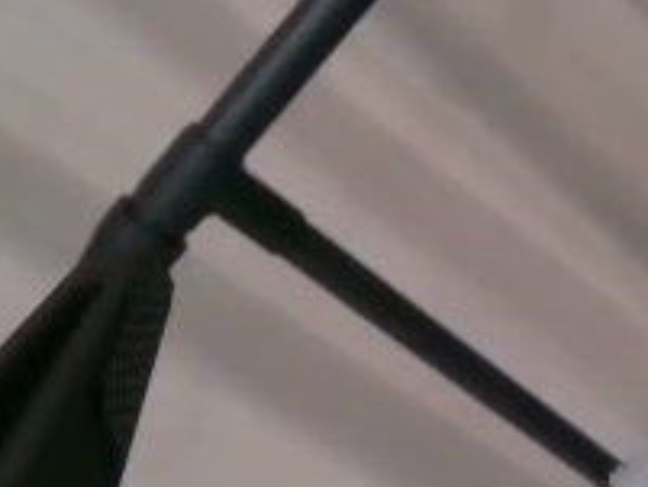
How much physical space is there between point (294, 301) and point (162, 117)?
28.9 centimetres

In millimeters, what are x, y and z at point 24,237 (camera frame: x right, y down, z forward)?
(-289, -4, 1089)

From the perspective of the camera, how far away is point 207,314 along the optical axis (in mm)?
1198

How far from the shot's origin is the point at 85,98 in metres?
1.046

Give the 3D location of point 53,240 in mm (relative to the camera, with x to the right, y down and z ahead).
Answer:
(-263, -1, 1095)

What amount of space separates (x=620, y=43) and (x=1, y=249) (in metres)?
0.692

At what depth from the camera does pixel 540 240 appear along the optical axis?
4.087 ft

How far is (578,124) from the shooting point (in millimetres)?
1189

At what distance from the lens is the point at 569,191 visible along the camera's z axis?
4.004ft

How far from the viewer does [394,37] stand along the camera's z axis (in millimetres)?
1096

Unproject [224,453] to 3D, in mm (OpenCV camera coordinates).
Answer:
(-113, 250, 1259)

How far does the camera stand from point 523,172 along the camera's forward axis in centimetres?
119.8

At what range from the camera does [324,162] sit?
1142 millimetres

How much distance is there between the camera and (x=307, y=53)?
463 mm

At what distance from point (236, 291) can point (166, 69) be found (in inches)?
11.07
